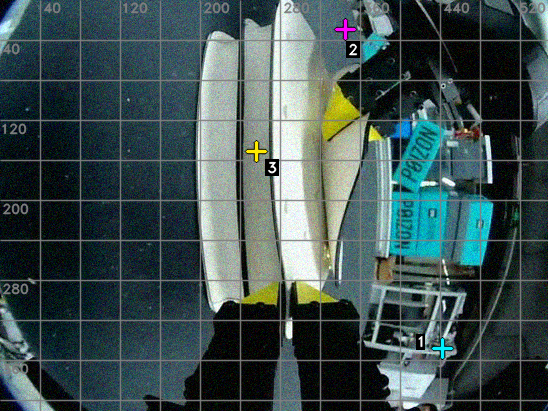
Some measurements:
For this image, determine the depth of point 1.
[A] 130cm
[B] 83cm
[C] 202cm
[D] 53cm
C

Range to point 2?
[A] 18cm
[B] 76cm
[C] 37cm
C

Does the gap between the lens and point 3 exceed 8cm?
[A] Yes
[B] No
A

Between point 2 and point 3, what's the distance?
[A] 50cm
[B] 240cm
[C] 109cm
A

